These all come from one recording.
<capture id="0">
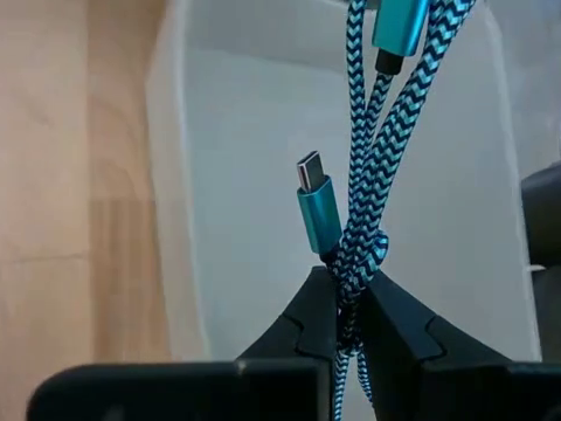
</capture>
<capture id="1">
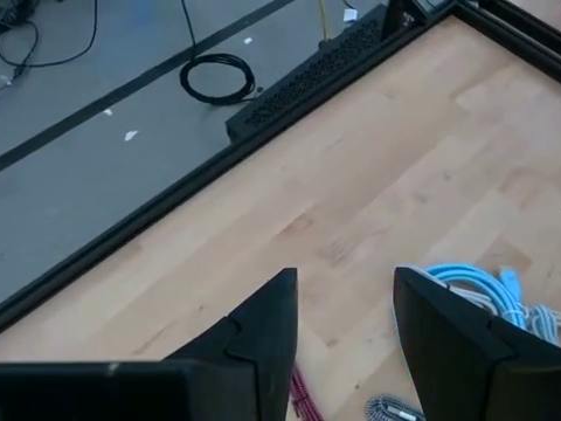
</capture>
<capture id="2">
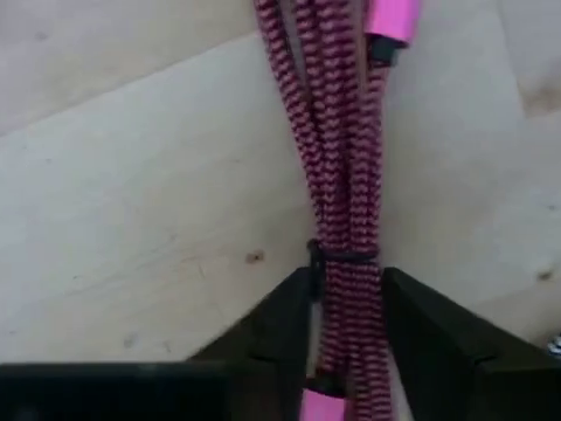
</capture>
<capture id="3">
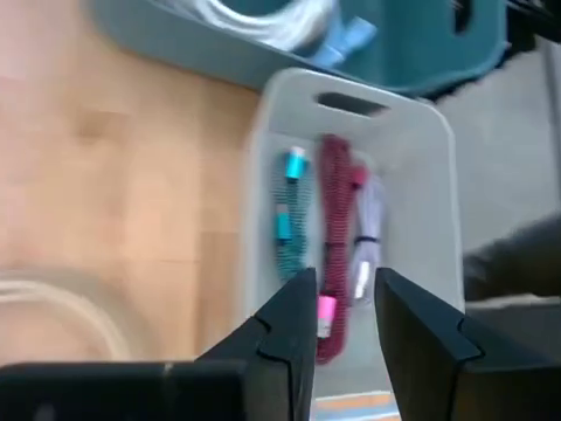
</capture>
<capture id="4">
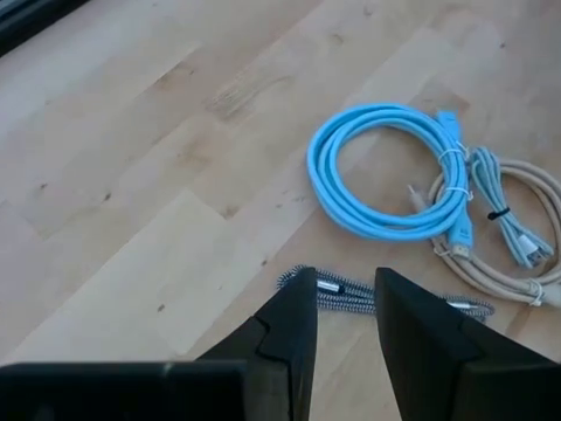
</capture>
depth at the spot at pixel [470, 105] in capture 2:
3.5 inches
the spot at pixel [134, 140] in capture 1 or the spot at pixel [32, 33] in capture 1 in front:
the spot at pixel [134, 140] in capture 1
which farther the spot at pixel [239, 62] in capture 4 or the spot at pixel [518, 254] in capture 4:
the spot at pixel [239, 62] in capture 4
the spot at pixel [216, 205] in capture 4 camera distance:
12.6 inches
